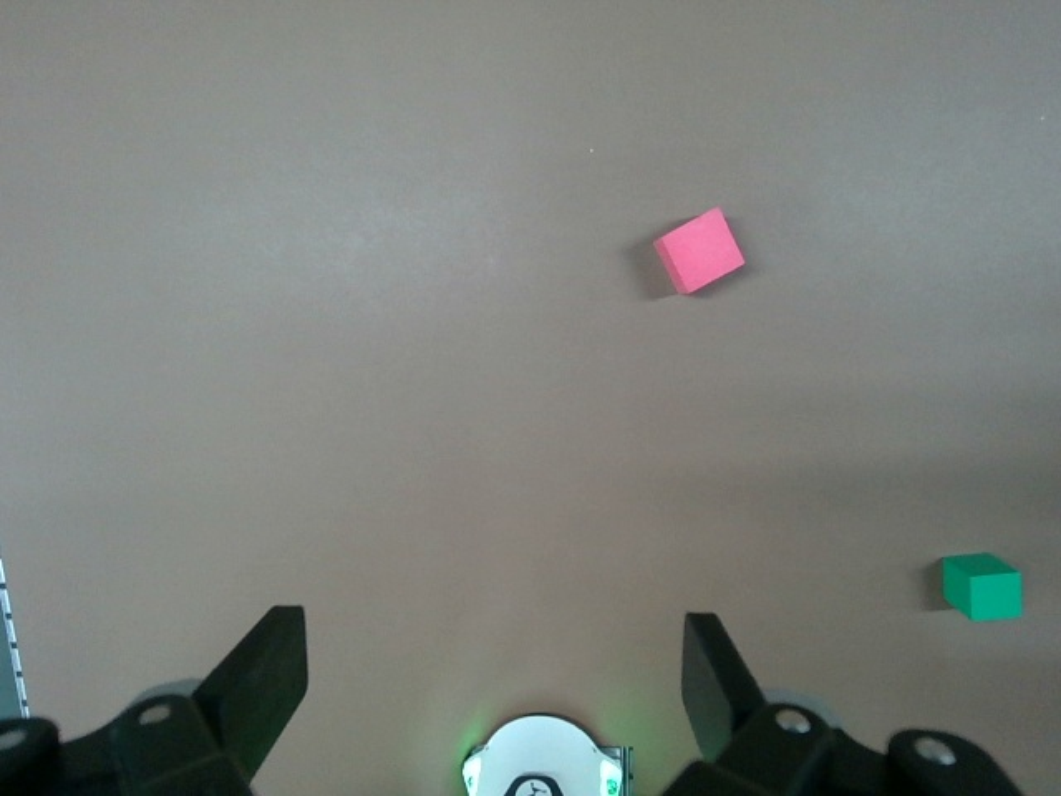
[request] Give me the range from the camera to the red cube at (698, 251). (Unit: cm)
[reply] Approximately 60.0 cm.
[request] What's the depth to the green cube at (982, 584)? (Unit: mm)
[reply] Approximately 645 mm.
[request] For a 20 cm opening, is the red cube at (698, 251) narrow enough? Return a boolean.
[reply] True
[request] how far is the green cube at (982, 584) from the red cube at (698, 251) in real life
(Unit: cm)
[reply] Approximately 44.5 cm.
